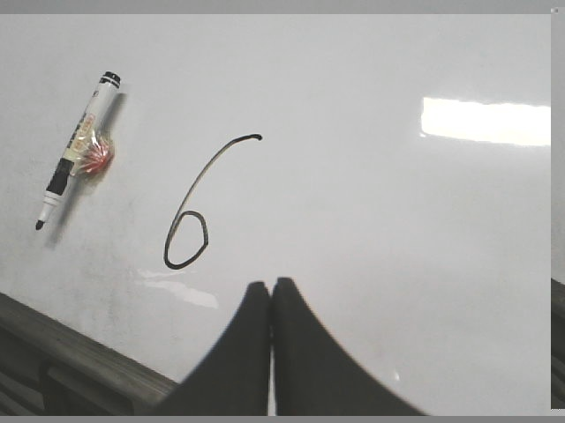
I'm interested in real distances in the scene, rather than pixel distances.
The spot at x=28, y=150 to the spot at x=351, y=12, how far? 322 millimetres
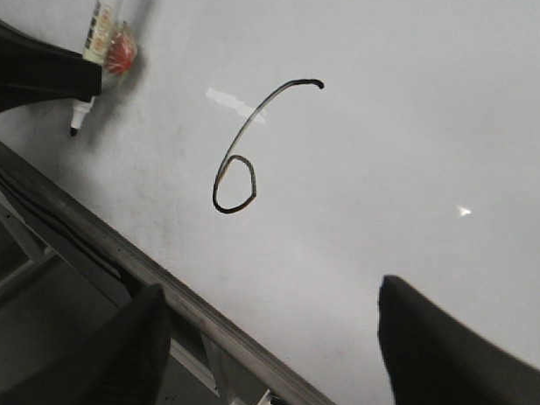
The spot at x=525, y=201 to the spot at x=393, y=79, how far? 93 millimetres
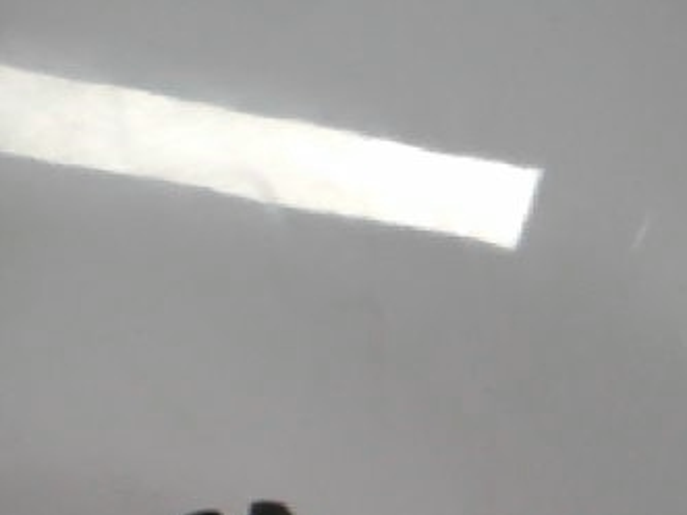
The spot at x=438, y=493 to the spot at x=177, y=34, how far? 116 millimetres
